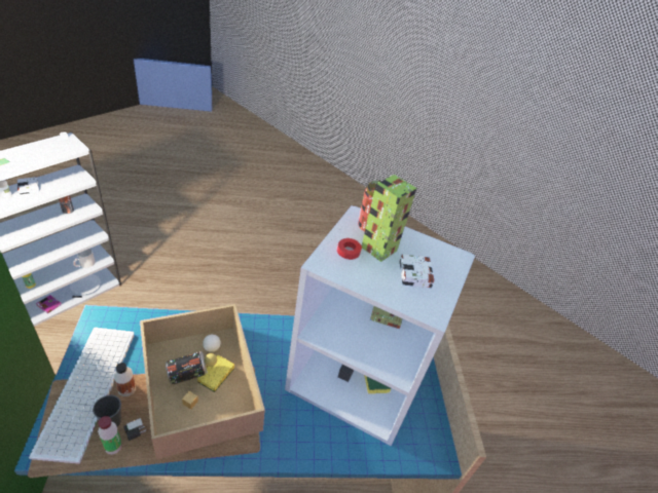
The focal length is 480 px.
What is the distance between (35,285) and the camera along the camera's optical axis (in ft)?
8.001

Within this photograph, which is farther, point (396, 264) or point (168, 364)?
point (168, 364)

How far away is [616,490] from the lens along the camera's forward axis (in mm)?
2249

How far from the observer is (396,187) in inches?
44.09

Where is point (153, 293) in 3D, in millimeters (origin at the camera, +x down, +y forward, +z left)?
(266, 2748, 999)

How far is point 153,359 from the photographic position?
1555 mm

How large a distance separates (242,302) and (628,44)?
2328mm

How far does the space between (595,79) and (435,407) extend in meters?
1.840

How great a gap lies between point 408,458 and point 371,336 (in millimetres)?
390

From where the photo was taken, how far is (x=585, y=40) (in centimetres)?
233.3

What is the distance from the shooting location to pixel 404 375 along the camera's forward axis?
4.276ft

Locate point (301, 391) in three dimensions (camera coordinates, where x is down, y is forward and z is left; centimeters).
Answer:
(46.0, 152.7, 8.6)

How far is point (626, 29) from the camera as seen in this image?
7.217ft

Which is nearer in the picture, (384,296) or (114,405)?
(384,296)

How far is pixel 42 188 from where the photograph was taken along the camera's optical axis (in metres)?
2.197

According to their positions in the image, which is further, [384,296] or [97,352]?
[97,352]

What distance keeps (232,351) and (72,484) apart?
1.010 m
